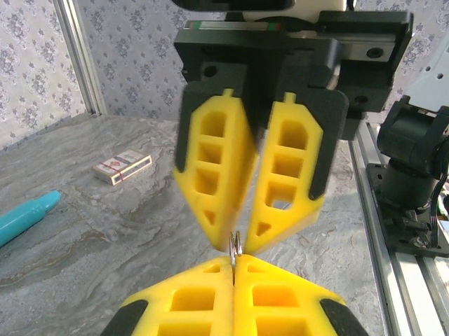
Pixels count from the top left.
Going straight from the teal pen at (x=24, y=216) to the box at (x=116, y=169) covers 14.8 centimeters.
At its longest, the box at (x=116, y=169) measures roughly 8.8 centimeters.
